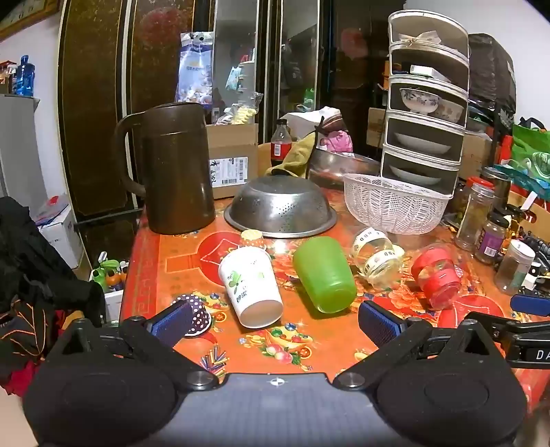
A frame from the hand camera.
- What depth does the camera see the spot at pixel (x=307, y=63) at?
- about 103.5 cm
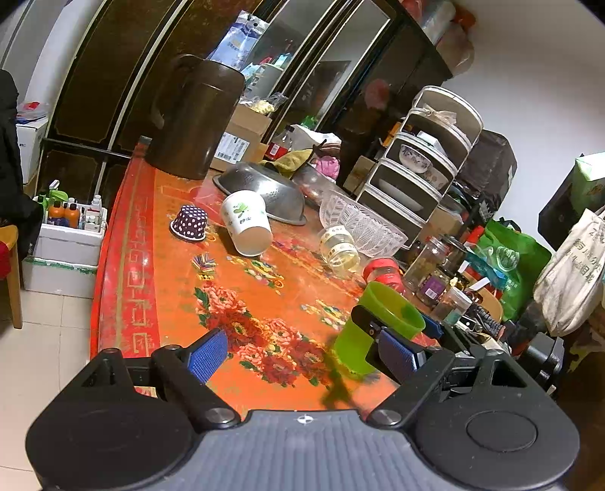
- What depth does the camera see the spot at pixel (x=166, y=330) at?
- about 21.0 cm
